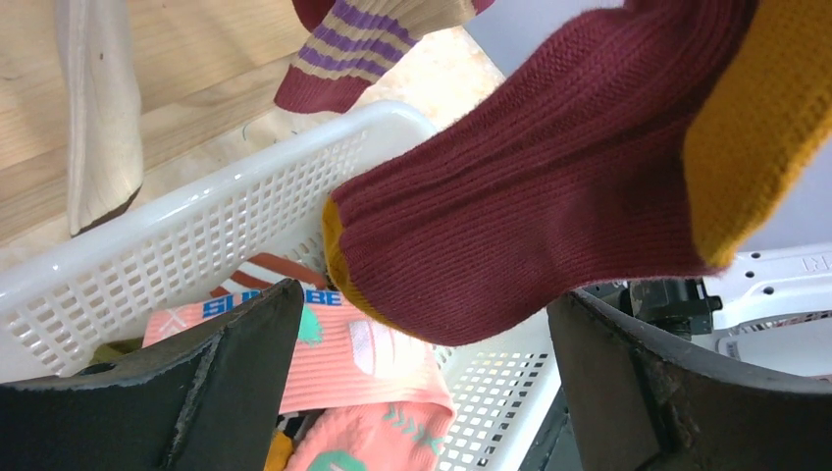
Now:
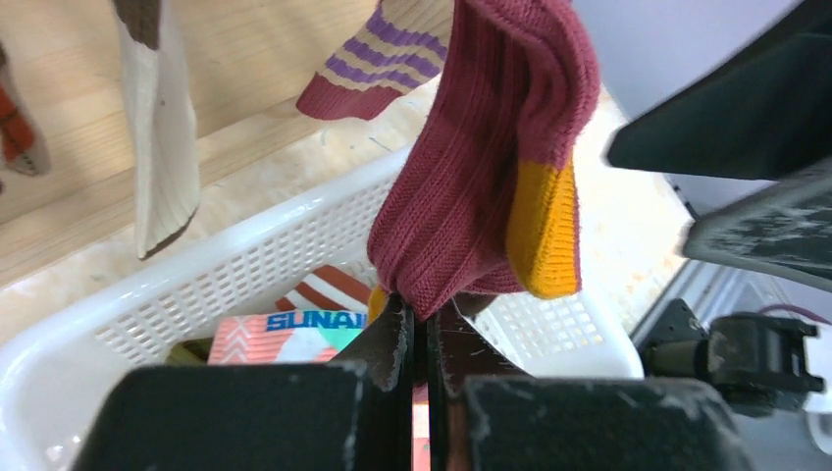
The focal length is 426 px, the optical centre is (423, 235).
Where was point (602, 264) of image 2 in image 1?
hidden
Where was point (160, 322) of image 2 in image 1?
[80, 314]
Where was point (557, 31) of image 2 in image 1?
moved
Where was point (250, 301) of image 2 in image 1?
[182, 294]
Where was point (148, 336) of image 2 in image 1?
[67, 332]
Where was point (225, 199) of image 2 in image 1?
[143, 197]
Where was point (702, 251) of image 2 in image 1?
moved
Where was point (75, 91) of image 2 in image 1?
out of view
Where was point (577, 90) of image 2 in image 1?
moved
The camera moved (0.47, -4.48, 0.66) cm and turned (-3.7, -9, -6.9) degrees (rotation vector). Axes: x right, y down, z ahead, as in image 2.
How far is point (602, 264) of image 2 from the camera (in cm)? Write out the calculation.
Match in image 1: hidden, so can't triangulate
Depth ≈ 50.7 cm
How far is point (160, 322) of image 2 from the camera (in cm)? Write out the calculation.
Match in image 1: (80, 314)
Lens distortion: small
Without the rotation = (80, 314) rotated by (3.7, 9, 6.9) degrees = (176, 246)
Disparity in y = 246 − 322 = -76 px
Pixels from centre = 246 − 235 = 11 px
Depth = (focal length × move down − pixels from centre × move ahead) ÷ disparity = (426 × (-4.48) − 11 × 0.66) ÷ (-76) = (-1908.48 − 7.26) ÷ (-76) = -1915.74 ÷ (-76) = 25.2 cm
